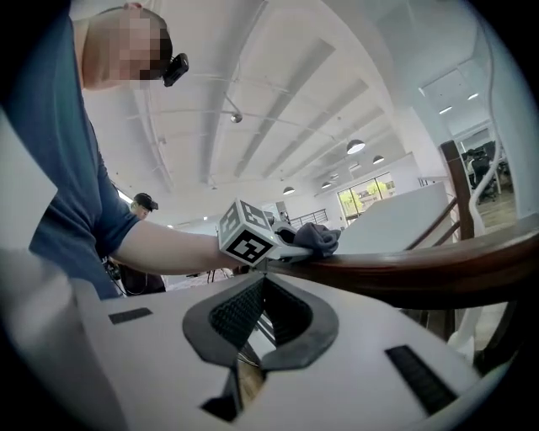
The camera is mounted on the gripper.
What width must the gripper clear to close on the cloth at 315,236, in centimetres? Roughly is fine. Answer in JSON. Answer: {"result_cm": 6}
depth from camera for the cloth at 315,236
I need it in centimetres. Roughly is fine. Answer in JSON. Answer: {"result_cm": 25}
